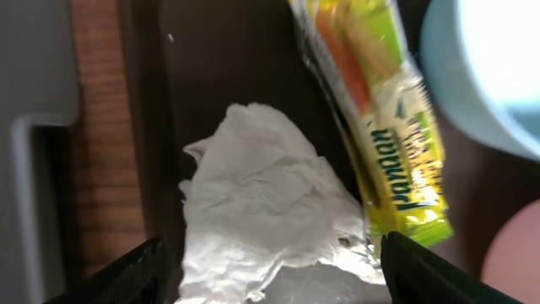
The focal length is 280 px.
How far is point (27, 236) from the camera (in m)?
0.101
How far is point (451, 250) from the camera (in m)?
0.135
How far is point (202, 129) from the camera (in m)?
0.135
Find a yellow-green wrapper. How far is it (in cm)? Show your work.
Location: (380, 127)
Endpoints: (340, 130), (428, 99)
Size in the image = sqrt((428 - 340)**2 + (130 - 99)**2) = 93 px
Real size ~ 4.0 cm
Distance from the camera = focal length * real size / size in the image = 280 * 4.0 / 93 = 12.0 cm
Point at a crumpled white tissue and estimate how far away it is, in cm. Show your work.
Location: (270, 211)
Endpoints: (184, 203), (358, 203)
Size in the image = 358 - 184 = 174 px
Real size ~ 7.6 cm
Distance from the camera = focal length * real size / size in the image = 280 * 7.6 / 174 = 12.2 cm
